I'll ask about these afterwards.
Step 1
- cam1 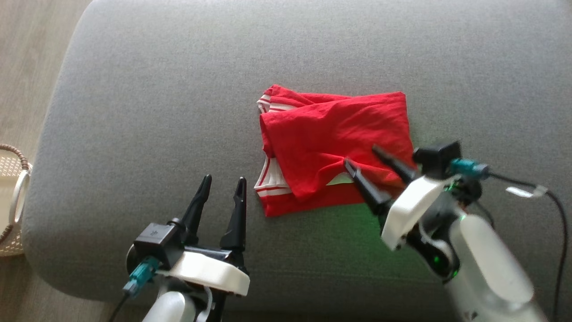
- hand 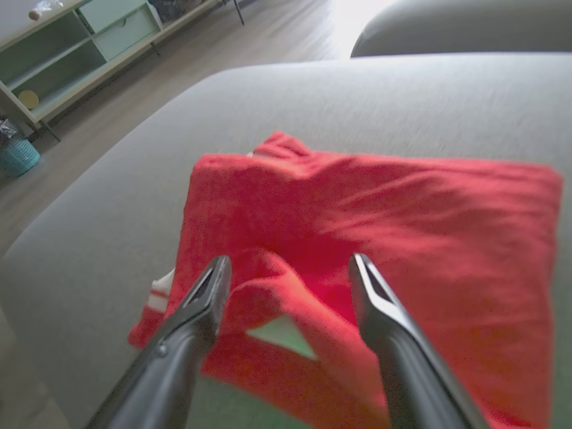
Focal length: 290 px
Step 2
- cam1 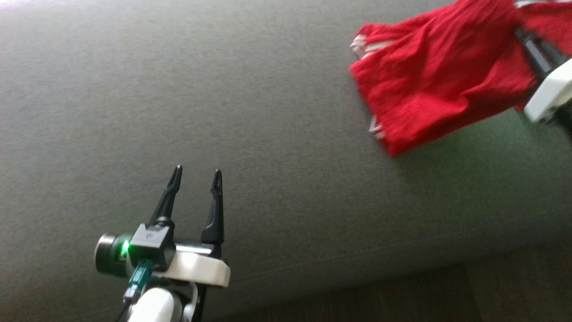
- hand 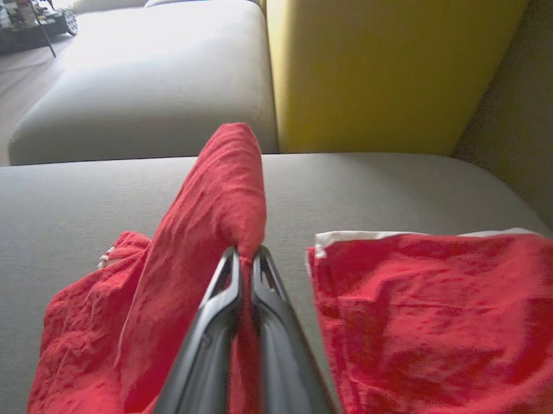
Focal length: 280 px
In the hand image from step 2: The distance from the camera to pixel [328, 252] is 9.6 inches.
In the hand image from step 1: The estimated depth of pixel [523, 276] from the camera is 4.4 inches.
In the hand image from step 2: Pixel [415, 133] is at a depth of 19.3 inches.
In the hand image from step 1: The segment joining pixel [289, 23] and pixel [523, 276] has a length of 80.1 inches.
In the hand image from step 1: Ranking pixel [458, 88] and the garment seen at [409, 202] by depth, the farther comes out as pixel [458, 88].
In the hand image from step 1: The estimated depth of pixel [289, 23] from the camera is 70.7 inches.
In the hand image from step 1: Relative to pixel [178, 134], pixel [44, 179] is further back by 40.4 inches.
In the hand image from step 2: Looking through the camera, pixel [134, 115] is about 20.8 inches away.
